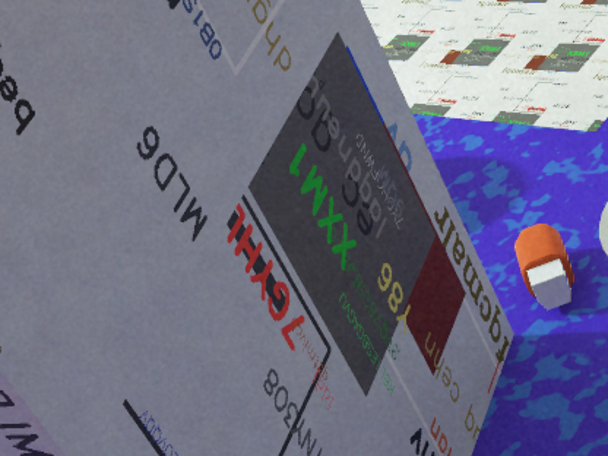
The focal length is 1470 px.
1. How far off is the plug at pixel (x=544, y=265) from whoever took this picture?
539mm
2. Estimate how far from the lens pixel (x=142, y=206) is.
360mm
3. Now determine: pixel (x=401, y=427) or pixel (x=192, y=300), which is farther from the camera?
Pixel (x=401, y=427)
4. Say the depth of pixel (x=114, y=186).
352mm
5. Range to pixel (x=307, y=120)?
429mm
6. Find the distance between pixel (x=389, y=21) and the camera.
778mm
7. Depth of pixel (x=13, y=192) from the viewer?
323mm
